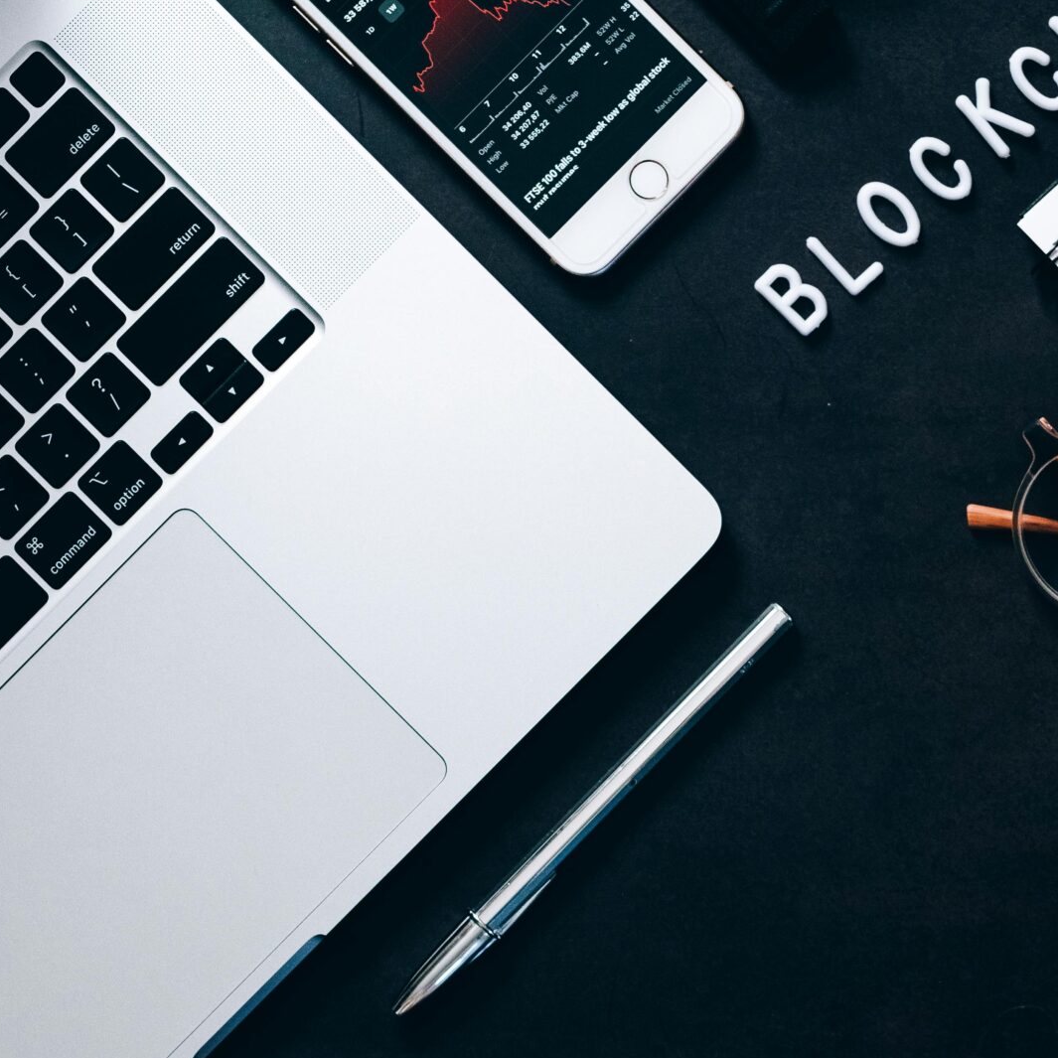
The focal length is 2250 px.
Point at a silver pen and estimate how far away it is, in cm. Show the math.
Location: (587, 816)
Edge pixels: (394, 1014), (781, 607)
Apparent span = √((781 − 394)² + (1014 − 607)²) = 562 px
Physical span ≈ 14.9 cm
Distance from the camera = focal length × physical span / apparent span = 2250 × 14.9 / 562 = 59.7 cm
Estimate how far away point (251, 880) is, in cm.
57.9
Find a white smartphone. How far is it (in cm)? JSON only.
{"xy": [488, 17], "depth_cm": 58.6}
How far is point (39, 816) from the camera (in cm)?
57.4
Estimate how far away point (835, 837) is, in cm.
60.8
